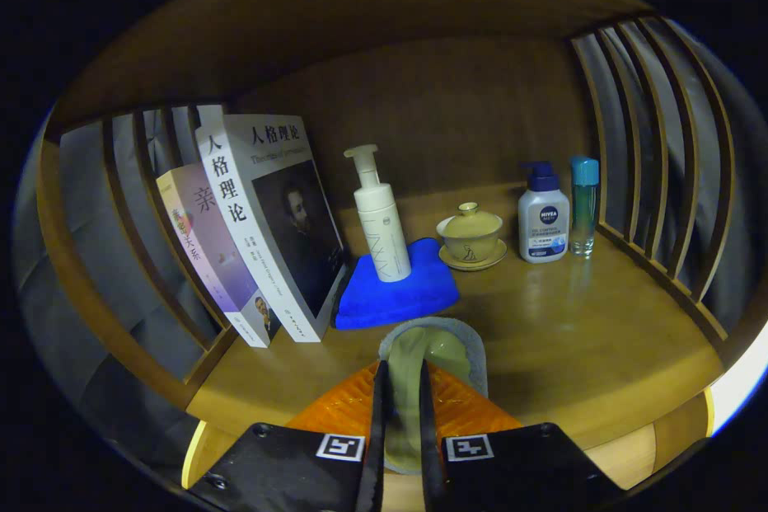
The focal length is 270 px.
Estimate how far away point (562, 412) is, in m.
0.137
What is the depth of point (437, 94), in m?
0.290
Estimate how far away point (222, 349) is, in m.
0.255
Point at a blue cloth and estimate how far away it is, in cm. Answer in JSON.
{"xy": [378, 302], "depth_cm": 27.4}
